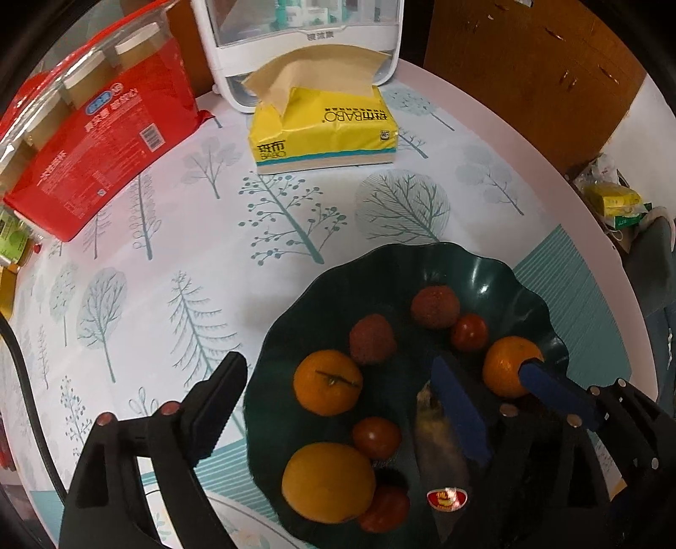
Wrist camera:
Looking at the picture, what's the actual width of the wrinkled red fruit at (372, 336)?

2.7cm

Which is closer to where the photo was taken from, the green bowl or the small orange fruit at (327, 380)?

The small orange fruit

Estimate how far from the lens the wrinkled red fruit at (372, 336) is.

14.8cm

